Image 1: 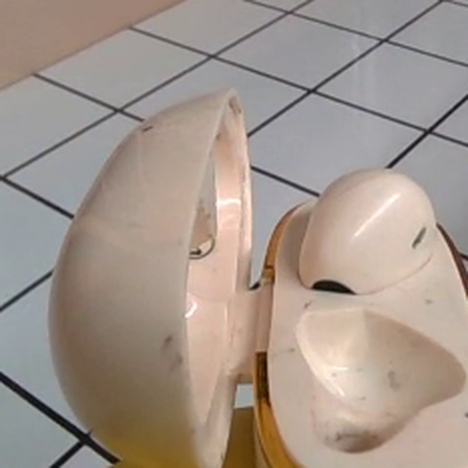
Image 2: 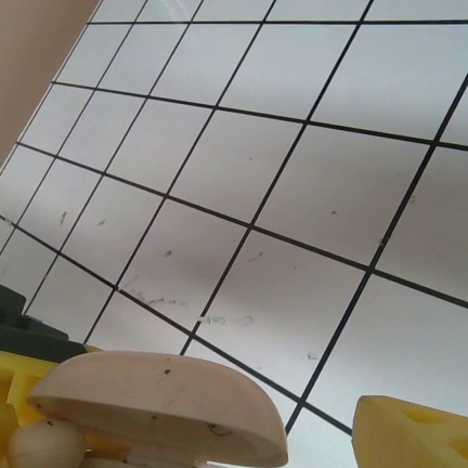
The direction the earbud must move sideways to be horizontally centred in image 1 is left.
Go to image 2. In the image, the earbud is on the left.
